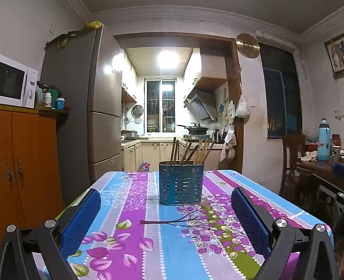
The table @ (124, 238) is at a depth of 32 centimetres.
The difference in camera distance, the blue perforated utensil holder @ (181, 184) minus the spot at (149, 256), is 24 centimetres.
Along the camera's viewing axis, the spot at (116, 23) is 157 centimetres out.
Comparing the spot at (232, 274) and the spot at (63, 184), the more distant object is the spot at (63, 184).
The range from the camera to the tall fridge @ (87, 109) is 98 centimetres.
